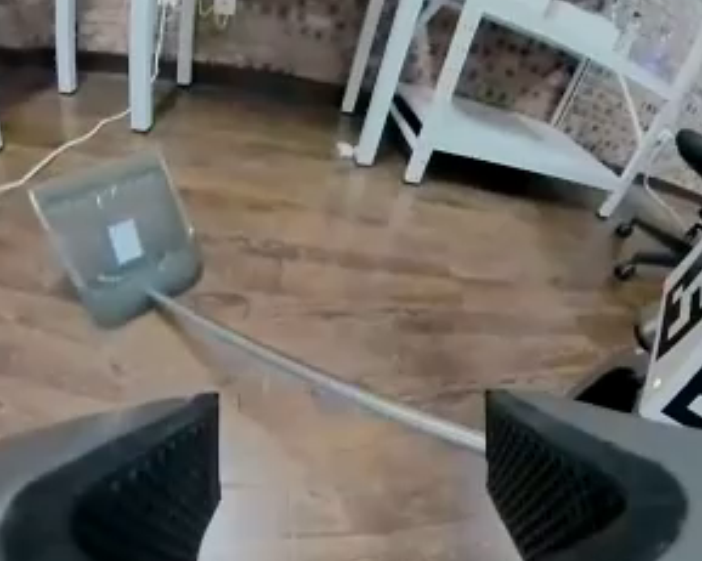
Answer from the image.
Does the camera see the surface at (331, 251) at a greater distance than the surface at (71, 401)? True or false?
True
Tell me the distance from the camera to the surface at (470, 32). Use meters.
Its depth is about 0.836 m.
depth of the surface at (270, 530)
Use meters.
I'd estimate 0.421 m.
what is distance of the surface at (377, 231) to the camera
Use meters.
I'd say 0.928 m.
